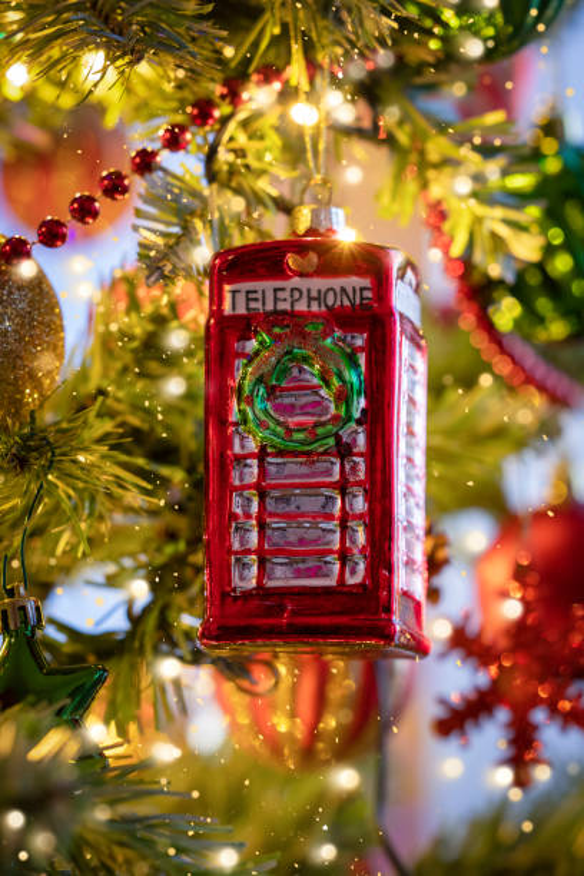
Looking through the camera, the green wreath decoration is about 43.7cm away.
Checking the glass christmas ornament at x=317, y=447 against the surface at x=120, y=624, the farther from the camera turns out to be the surface at x=120, y=624.
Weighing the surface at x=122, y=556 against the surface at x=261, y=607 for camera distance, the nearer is the surface at x=261, y=607.
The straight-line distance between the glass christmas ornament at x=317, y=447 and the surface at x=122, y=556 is 9.4cm.
